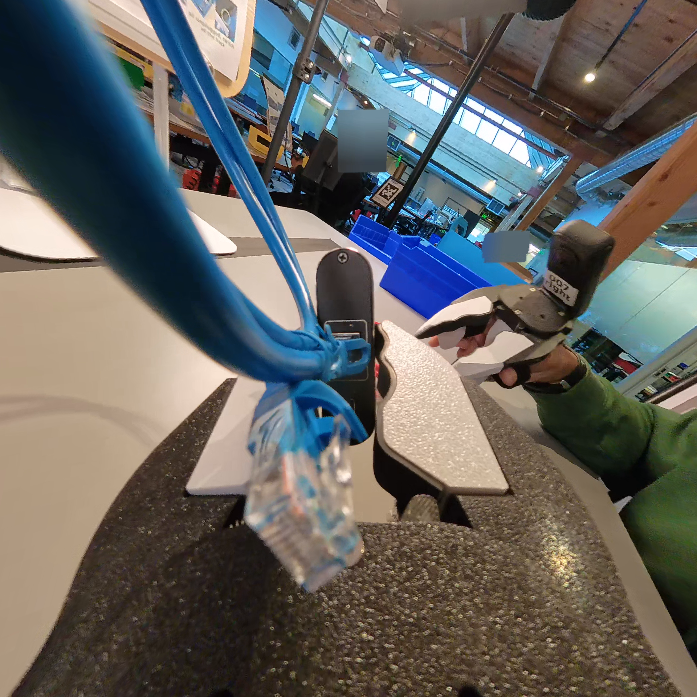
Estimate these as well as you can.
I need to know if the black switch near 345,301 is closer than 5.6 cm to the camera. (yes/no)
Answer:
no
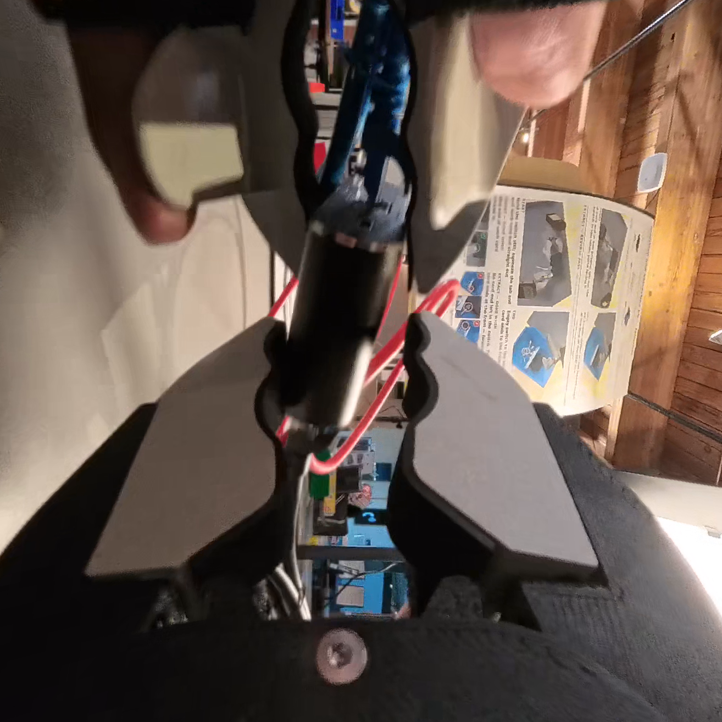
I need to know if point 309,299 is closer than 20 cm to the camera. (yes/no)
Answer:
yes
